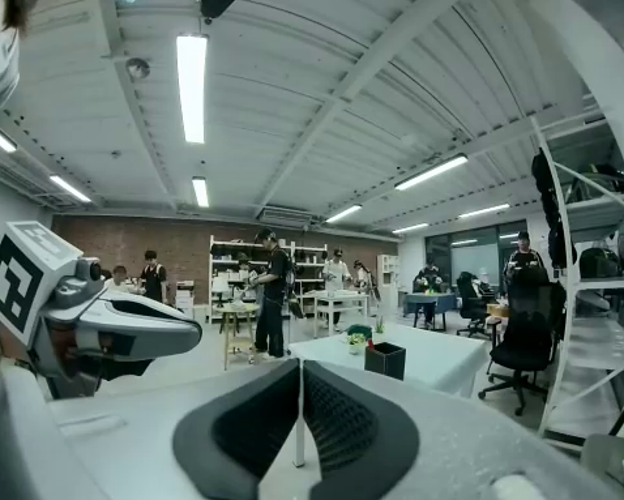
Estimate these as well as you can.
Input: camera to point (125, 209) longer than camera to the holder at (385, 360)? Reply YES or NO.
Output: YES
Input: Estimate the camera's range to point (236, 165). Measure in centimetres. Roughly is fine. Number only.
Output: 293
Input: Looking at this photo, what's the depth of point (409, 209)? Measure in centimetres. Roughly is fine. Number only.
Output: 481
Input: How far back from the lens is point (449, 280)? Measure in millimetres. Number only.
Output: 4511
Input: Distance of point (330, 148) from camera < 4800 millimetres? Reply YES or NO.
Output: YES
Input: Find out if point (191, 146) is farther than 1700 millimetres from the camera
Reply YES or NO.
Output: YES
